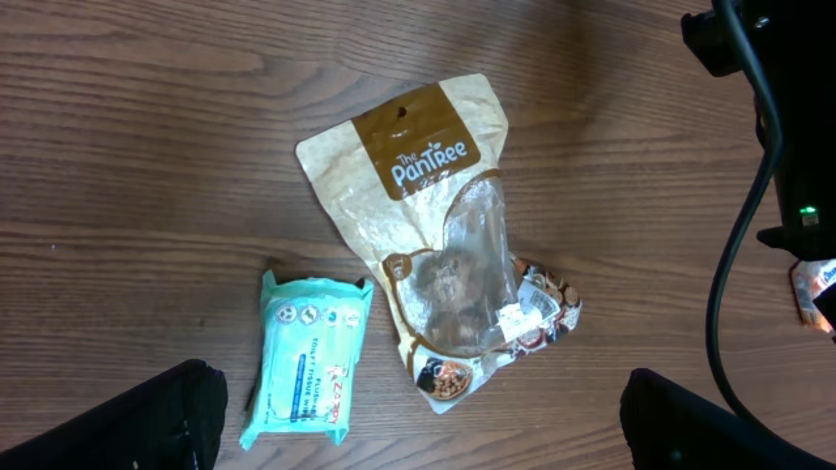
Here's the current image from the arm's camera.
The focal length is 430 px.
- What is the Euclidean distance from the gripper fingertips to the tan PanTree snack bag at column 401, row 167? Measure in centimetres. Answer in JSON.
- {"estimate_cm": 20.7}
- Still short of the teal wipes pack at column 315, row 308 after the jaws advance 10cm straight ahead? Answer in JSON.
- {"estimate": true}
